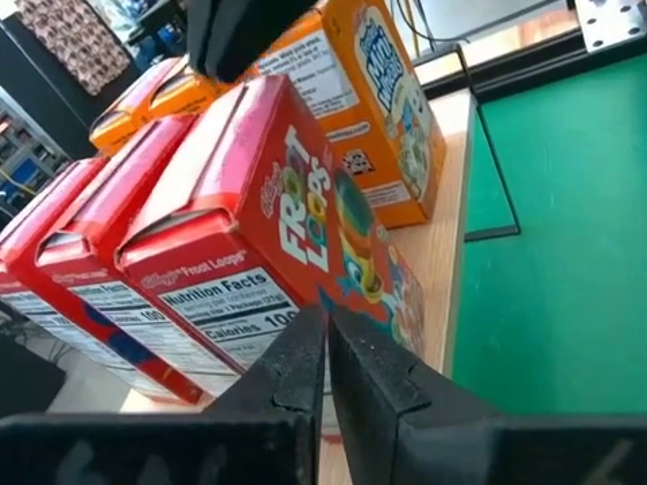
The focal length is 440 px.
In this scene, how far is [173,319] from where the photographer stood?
14.6cm

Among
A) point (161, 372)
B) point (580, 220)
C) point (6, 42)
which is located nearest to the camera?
point (161, 372)

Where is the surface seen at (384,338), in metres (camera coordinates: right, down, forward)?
(0.012, 0.019, 0.086)

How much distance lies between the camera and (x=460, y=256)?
22.4 centimetres

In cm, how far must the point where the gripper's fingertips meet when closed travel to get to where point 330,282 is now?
1.9

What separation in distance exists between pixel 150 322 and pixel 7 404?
240.2 centimetres

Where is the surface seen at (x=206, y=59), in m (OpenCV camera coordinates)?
(-0.034, -0.052, 0.123)

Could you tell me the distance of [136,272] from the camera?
0.367 ft

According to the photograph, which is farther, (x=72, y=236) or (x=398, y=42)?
(x=398, y=42)

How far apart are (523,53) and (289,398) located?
0.62m

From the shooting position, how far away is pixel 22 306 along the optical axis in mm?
186

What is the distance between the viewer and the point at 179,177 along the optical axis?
0.12m

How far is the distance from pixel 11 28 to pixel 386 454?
221.34 inches

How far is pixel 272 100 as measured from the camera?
0.419ft

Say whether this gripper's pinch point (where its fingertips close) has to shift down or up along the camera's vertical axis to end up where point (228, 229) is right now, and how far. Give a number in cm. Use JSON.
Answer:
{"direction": "up", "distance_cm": 2.3}

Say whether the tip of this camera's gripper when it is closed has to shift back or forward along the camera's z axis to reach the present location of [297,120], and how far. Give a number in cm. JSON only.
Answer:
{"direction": "forward", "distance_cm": 2.5}

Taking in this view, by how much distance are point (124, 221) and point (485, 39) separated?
26.31 inches

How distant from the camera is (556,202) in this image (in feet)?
1.32

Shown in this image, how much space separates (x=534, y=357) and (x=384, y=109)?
0.22 metres

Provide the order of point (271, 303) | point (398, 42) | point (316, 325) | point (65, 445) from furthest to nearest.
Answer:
point (398, 42) > point (271, 303) > point (316, 325) > point (65, 445)

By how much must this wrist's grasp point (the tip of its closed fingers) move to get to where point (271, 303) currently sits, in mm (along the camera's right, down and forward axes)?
(-14, -4, 4)

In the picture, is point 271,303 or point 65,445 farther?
point 271,303

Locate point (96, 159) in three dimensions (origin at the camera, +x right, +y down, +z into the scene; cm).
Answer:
(-11.1, -4.1, 20.4)

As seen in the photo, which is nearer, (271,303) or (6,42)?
(271,303)

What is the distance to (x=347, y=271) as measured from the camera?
137 mm

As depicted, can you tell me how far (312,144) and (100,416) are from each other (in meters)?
0.12

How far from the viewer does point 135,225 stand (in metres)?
0.11
